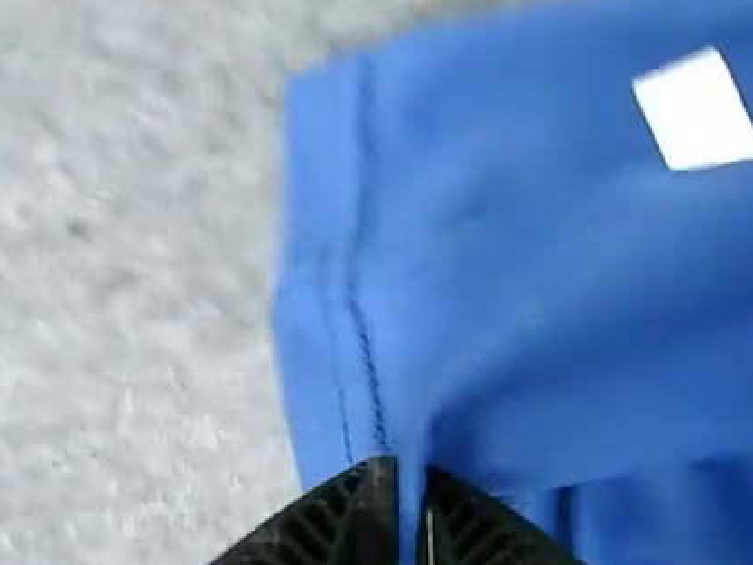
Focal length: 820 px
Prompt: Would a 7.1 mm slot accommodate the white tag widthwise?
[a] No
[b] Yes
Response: a

